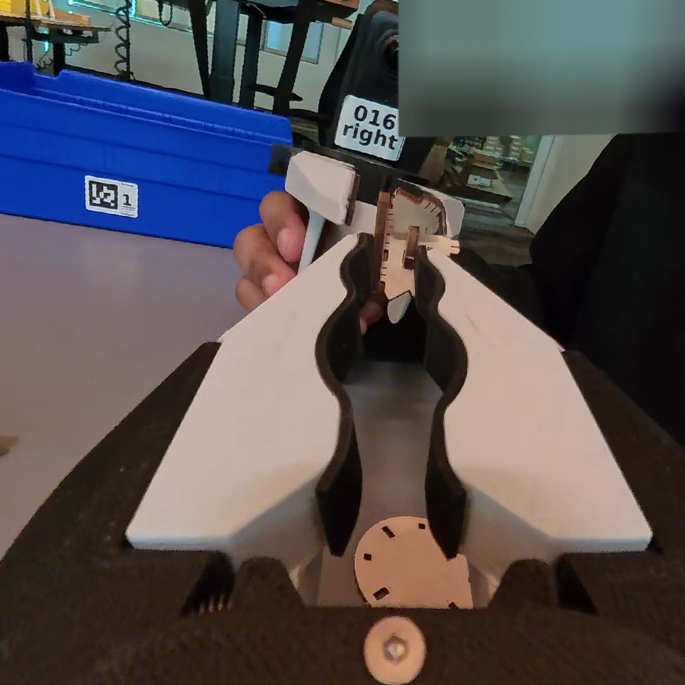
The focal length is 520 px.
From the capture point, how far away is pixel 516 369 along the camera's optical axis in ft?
0.288

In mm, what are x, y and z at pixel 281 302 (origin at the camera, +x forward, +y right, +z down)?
(109, -12, -9)

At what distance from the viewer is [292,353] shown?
9.5 centimetres

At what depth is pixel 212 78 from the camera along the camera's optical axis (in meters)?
1.605

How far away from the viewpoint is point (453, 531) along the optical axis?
0.078 meters

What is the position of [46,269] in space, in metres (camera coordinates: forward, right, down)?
(0.391, -0.205, -0.055)

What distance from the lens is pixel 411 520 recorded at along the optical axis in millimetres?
236

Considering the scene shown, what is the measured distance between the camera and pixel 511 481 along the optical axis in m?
0.071

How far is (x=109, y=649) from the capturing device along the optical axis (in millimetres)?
60

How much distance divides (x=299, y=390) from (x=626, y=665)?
5.6 cm

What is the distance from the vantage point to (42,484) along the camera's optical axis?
0.752ft

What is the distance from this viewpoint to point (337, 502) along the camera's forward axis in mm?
76

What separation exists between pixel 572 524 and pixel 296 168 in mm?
163

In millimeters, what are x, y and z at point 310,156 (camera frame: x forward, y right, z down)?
(197, -11, -73)
